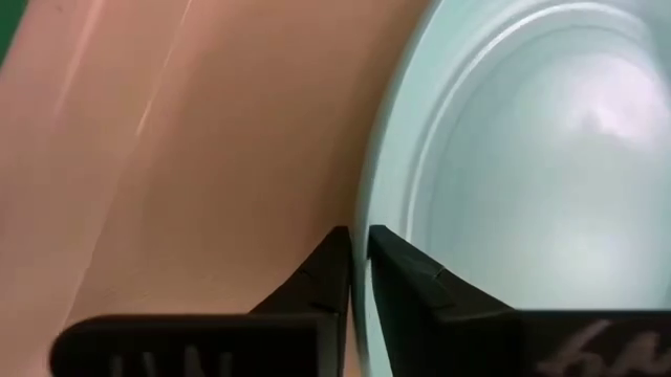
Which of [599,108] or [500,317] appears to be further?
[599,108]

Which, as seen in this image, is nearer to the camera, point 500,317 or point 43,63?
point 500,317

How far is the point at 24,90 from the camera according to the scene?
82 millimetres

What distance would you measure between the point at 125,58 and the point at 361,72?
2.65 inches

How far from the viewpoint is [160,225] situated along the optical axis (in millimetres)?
97

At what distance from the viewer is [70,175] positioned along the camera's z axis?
8.8 cm

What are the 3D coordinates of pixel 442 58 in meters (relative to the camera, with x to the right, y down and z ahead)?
(0.036, -0.042, 0.111)

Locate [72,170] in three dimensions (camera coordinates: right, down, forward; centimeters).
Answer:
(-6.8, -0.5, 8.8)

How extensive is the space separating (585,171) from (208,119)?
144mm

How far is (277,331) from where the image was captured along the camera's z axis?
0.034 m

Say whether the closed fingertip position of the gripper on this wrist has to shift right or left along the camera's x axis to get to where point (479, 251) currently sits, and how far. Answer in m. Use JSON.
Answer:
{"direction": "right", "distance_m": 0.044}

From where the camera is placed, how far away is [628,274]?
0.508 feet

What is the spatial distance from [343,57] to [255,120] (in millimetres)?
35

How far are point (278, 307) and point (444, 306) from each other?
30 mm

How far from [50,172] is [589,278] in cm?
19.9

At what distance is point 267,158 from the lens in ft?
0.345

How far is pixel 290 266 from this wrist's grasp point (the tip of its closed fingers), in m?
0.026

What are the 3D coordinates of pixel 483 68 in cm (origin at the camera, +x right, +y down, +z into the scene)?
(5.2, -4.1, 11.7)

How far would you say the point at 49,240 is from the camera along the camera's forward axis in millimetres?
88

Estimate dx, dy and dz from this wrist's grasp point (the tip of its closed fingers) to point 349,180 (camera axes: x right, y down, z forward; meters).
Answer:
(-0.005, -0.021, 0.004)

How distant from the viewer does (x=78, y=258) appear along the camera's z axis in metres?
0.091

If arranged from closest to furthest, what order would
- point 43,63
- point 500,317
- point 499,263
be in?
point 500,317
point 43,63
point 499,263

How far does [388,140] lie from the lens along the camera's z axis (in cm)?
10.9

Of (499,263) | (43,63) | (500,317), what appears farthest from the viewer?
(499,263)

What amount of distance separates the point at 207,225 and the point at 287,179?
0.028 metres

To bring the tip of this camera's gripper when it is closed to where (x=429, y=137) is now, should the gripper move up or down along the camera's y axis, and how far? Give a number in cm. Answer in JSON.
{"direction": "up", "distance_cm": 3.5}

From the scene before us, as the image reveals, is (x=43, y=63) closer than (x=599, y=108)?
Yes
